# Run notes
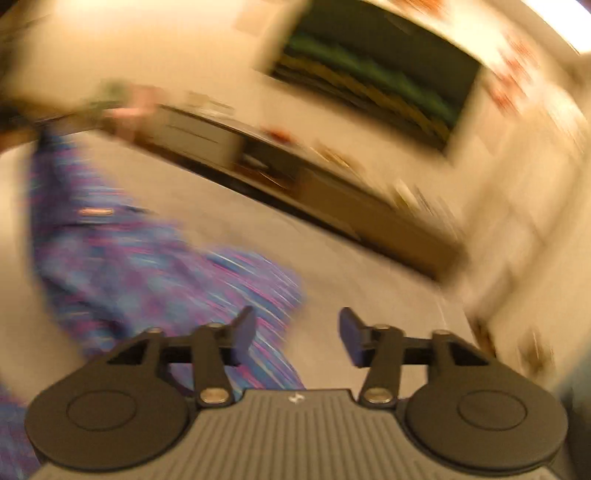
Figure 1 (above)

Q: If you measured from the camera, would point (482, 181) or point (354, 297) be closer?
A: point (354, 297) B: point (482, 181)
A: A
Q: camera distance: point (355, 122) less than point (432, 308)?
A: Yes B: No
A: B
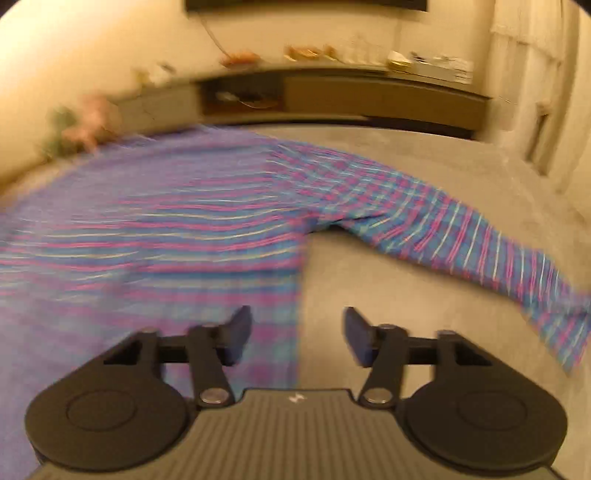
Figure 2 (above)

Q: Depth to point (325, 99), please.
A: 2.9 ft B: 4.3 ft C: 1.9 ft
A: B
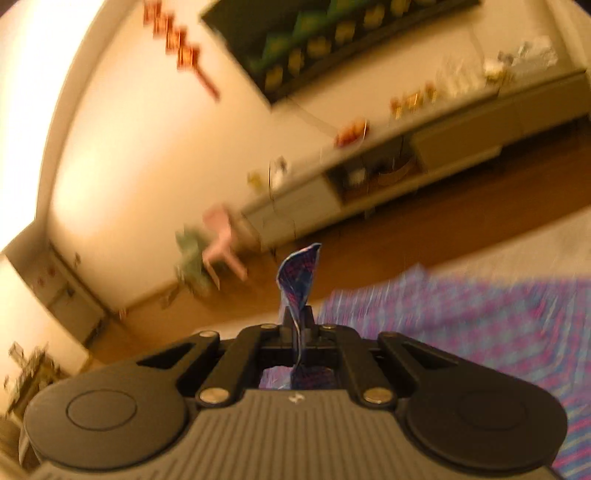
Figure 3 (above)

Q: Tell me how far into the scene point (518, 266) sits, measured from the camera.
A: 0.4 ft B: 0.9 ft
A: B
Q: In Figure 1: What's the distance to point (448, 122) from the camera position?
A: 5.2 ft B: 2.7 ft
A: A
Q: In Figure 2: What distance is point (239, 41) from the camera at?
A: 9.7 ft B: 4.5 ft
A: B
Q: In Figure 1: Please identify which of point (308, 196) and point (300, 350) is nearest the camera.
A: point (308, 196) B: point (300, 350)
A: B
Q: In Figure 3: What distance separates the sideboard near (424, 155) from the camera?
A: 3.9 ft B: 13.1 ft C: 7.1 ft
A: A
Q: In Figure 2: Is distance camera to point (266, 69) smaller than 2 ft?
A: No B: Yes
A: A
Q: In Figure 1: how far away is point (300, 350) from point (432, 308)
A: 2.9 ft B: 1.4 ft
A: B
